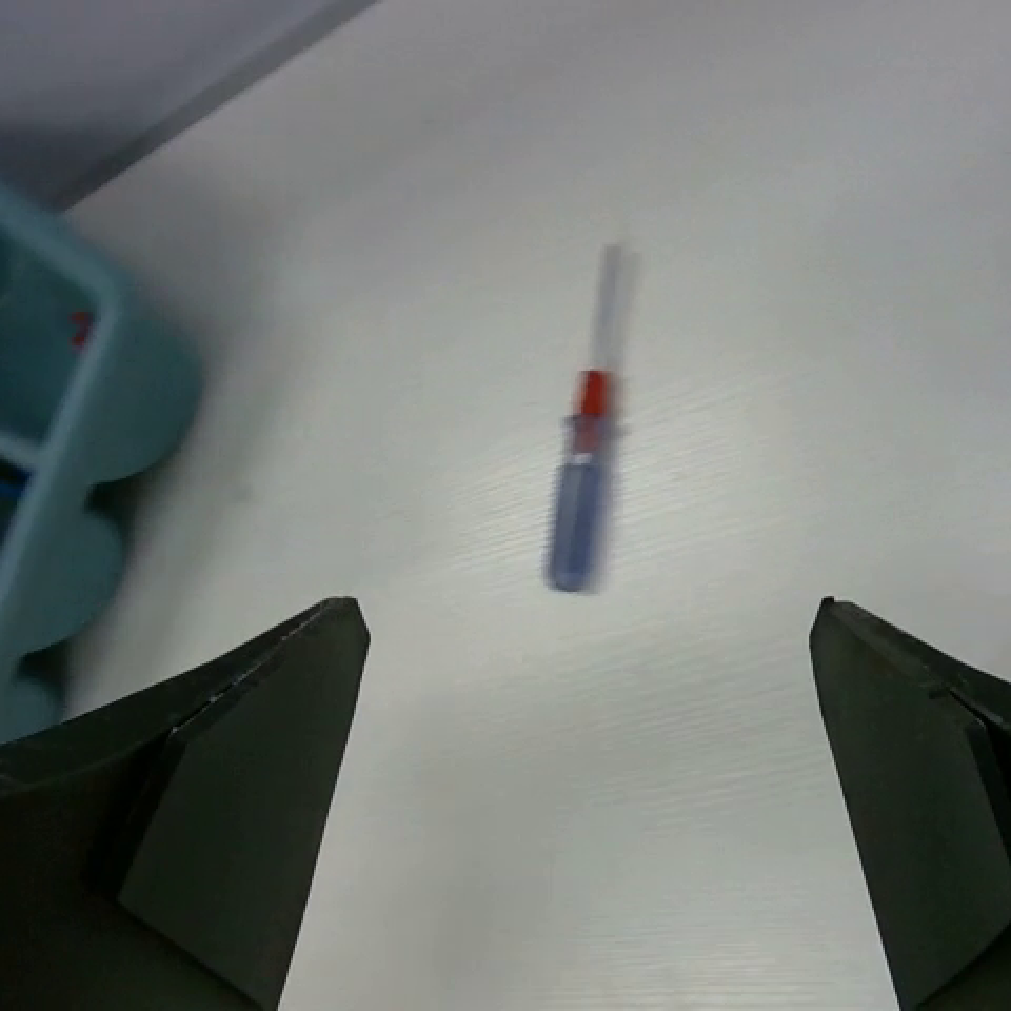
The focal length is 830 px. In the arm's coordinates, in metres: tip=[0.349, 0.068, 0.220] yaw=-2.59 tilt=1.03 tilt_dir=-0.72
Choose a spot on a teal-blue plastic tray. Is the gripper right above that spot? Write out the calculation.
Teal-blue plastic tray: at (127, 403)
Going straight down, the gripper lands at: (822, 601)
Gap right in the image ≈ -0.364 m
Gap up in the image ≈ 0.109 m
Image right, in the arm's axes = (cos(yaw), sin(yaw)) = (cos(-2.59), sin(-2.59)) = (-0.852, -0.524)
Image up, in the arm's axes = (-sin(yaw), cos(yaw)) = (0.524, -0.852)
Move = gap right × image right + gap up × image up = -0.364 × (-0.852, -0.524) + 0.109 × (0.524, -0.852) = (0.367, 0.098) m
New position = tip + move = (0.349, 0.068) + (0.367, 0.098) = (0.716, 0.166) m
Distance to move = √(0.367² + 0.098²) = 0.380 m
Lined up (within 0.02 m)? 0.380 ≥ 0.02, so no
